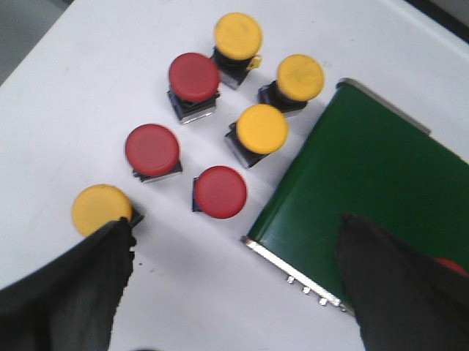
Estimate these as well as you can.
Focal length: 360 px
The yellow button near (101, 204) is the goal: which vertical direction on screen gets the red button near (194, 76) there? down
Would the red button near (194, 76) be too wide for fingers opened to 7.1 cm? no
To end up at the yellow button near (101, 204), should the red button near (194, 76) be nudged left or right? left
